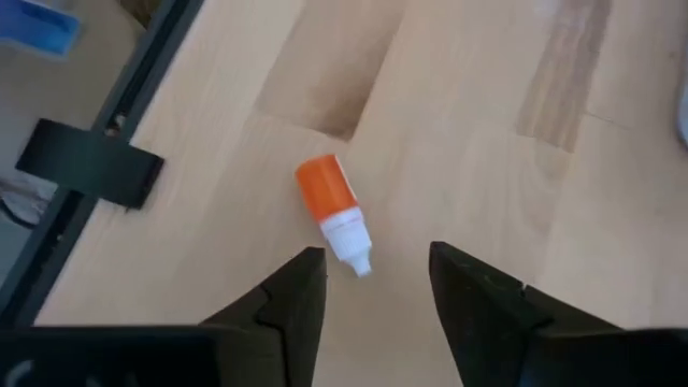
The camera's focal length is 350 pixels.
Considering the gripper fingers open to 8 mm, is the orange cap at pixel column 324, row 183 narrow enough to fit between them?
No.
From what you can see, is the white cap at pixel column 342, row 227 narrow enough to fit between fingers opened to 30 mm?
Yes.
